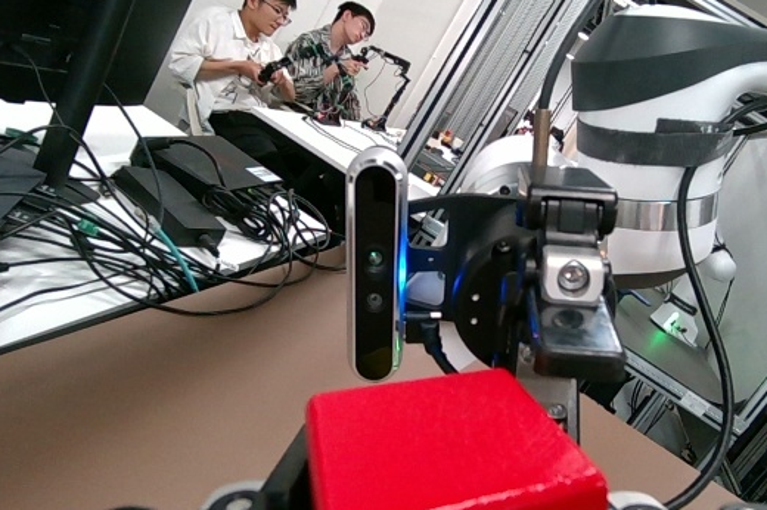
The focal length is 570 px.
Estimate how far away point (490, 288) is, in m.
0.24
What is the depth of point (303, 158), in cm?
215.3
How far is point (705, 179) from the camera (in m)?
0.34
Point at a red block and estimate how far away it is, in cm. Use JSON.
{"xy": [447, 479], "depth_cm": 9.9}
